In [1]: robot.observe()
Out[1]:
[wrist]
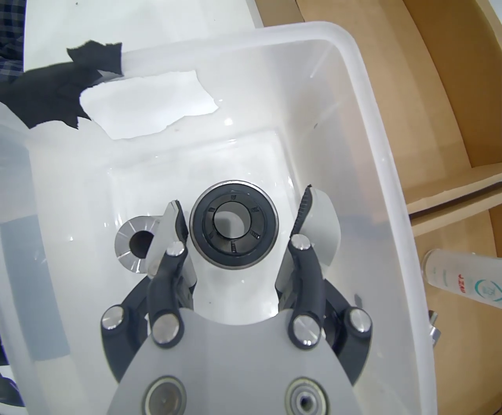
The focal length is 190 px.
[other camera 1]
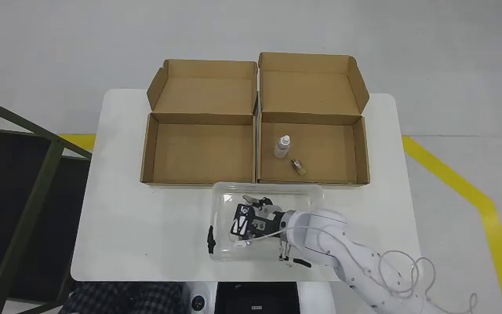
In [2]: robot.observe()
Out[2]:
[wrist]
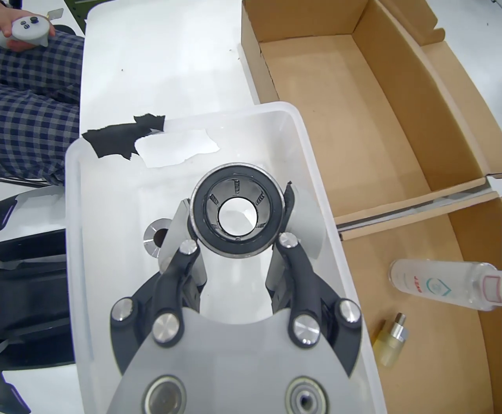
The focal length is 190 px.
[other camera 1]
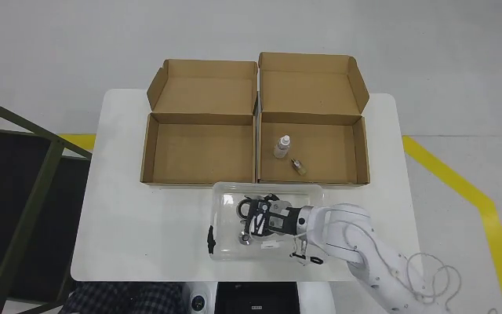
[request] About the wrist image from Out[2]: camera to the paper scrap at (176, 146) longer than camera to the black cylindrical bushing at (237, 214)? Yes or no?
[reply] no
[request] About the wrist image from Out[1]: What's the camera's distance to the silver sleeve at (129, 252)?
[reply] Roughly 4.7 in from the viewpoint.
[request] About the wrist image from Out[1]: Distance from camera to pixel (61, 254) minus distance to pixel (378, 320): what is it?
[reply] 2.1 in, approximately.
